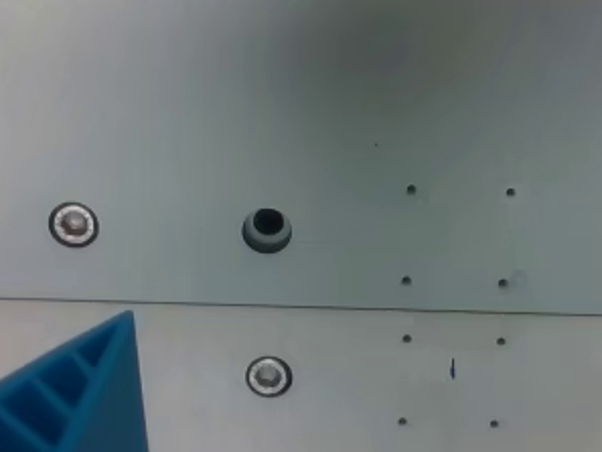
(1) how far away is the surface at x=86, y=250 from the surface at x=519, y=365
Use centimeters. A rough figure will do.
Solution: roughly 14 centimeters
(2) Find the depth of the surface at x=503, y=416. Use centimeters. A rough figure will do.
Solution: roughly 39 centimeters
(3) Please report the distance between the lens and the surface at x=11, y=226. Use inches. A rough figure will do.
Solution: roughly 15 inches
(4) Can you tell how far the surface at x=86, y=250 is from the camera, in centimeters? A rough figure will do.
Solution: roughly 38 centimeters
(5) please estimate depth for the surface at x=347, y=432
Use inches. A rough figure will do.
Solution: roughly 16 inches
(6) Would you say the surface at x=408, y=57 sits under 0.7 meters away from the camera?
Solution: yes
